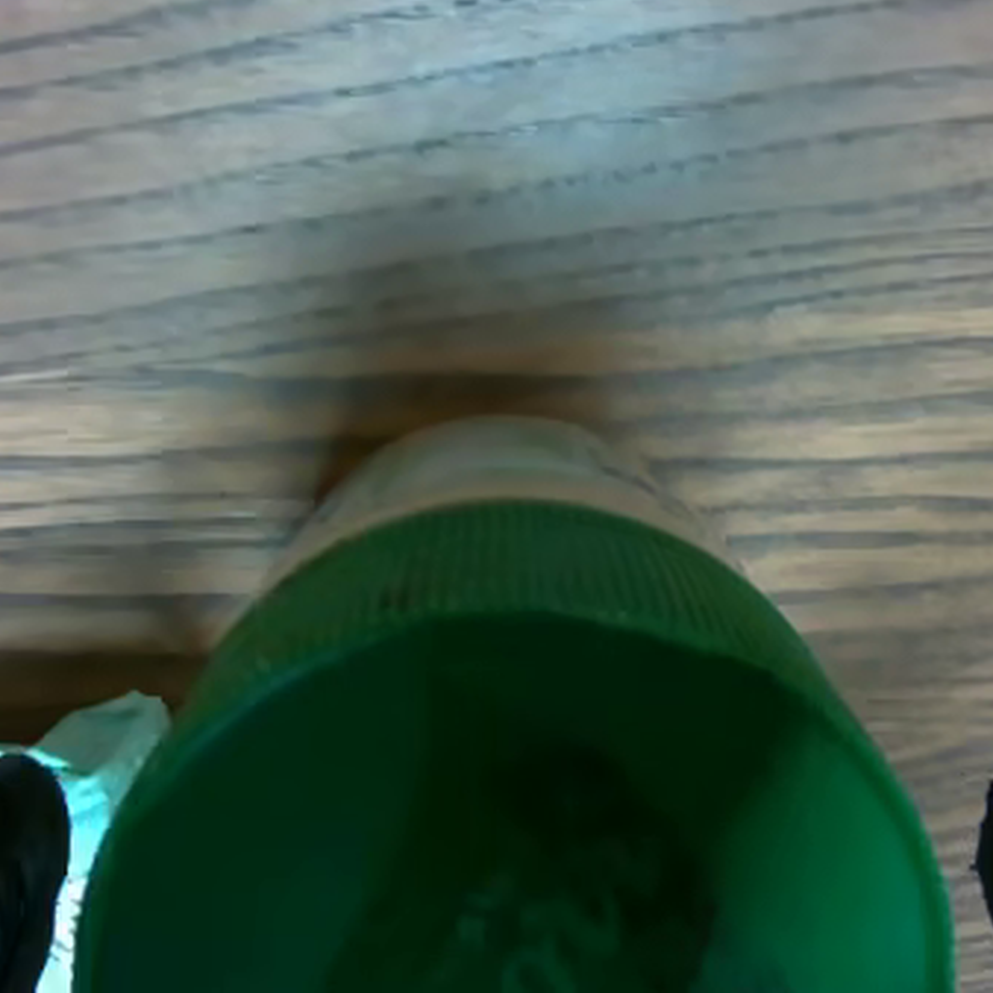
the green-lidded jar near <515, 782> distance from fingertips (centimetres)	3.3
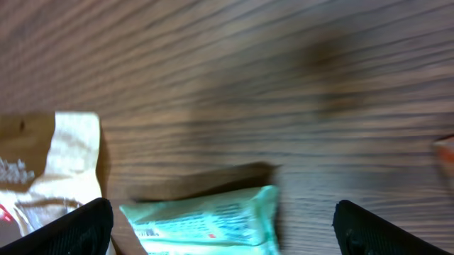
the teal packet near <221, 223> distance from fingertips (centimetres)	5.6
